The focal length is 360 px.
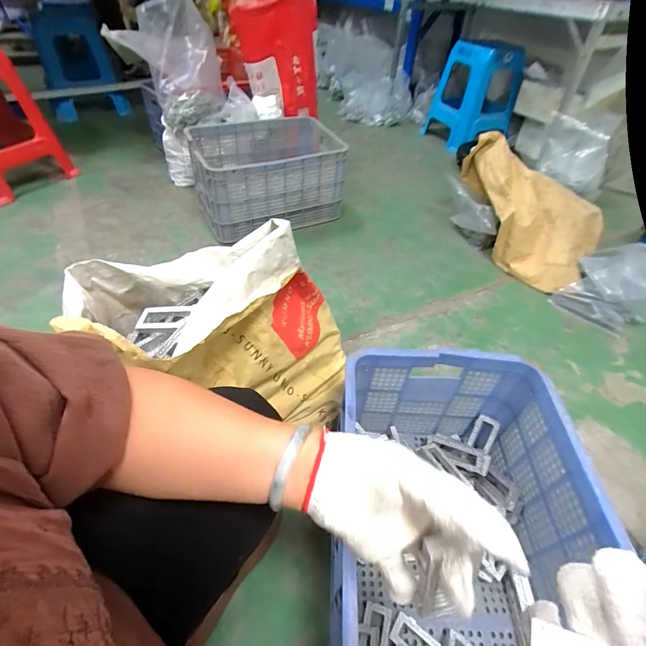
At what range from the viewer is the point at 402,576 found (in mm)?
289

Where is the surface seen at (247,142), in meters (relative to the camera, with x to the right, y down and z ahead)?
(-0.297, -0.712, 1.412)

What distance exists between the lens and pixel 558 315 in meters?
1.12

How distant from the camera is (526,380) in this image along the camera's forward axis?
2.097 feet

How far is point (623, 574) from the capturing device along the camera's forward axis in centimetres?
21.0

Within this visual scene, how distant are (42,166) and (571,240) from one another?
2.09 m

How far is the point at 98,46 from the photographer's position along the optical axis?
5.115 ft

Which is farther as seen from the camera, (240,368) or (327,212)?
(327,212)

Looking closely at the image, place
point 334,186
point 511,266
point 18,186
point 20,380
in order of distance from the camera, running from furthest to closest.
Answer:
point 18,186
point 334,186
point 511,266
point 20,380

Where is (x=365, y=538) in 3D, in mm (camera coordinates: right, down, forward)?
(31, 157, 260)

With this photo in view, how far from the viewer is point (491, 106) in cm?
220.6

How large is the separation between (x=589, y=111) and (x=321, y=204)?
4.731ft

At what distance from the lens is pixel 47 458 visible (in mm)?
210

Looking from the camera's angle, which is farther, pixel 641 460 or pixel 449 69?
pixel 449 69

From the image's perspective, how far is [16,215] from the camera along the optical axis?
1369 millimetres

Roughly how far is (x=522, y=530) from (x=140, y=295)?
2.620 feet

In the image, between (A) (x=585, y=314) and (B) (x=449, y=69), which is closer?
(A) (x=585, y=314)

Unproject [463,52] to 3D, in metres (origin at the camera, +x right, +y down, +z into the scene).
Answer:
(0.776, -1.500, 1.980)

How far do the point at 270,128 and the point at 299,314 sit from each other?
1117 millimetres

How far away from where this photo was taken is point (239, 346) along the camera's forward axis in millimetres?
550

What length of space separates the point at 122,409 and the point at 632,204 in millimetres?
2199

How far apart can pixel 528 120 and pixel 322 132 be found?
1.33 metres

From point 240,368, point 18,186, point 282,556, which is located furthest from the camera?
point 18,186
